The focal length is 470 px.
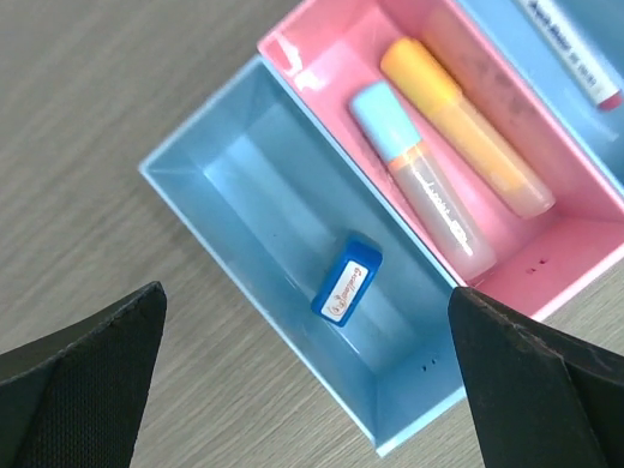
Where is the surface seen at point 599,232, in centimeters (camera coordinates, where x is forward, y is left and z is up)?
(21.0, -13.1, 0.1)

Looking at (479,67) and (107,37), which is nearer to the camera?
(479,67)

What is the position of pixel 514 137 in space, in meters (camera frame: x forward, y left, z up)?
(0.232, -0.101, 0.048)

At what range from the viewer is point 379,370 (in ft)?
0.903

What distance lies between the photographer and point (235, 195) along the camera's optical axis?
0.899ft

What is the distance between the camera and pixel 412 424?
0.200m

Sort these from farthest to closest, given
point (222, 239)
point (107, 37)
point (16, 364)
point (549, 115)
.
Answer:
point (107, 37) > point (222, 239) > point (549, 115) > point (16, 364)

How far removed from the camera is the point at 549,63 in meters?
0.256

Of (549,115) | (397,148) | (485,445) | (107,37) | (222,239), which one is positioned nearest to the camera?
(485,445)

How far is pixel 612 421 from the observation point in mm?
71

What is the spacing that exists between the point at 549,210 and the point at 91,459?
0.802 ft

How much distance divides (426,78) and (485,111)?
3.4 cm

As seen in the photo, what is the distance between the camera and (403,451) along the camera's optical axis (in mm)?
279

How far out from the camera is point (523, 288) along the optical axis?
22.0cm

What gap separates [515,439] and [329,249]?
0.579 feet

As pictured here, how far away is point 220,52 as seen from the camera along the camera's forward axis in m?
0.273

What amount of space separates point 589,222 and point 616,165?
58mm

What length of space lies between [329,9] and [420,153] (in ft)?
0.278

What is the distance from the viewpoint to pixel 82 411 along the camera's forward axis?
0.095 metres

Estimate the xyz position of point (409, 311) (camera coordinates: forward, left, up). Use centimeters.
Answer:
(27.1, -5.7, -4.5)

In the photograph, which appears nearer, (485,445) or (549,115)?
(485,445)

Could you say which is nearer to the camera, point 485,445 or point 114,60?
point 485,445

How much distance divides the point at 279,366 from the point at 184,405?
64mm
